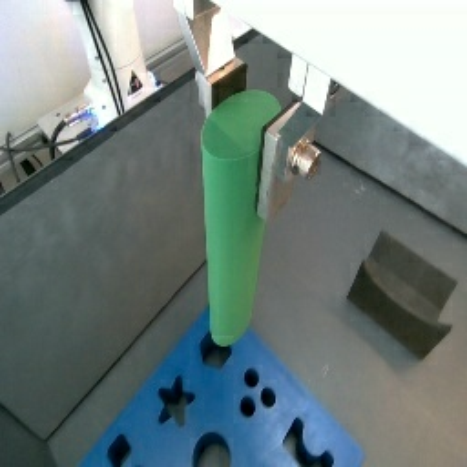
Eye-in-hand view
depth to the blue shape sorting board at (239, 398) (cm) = 34
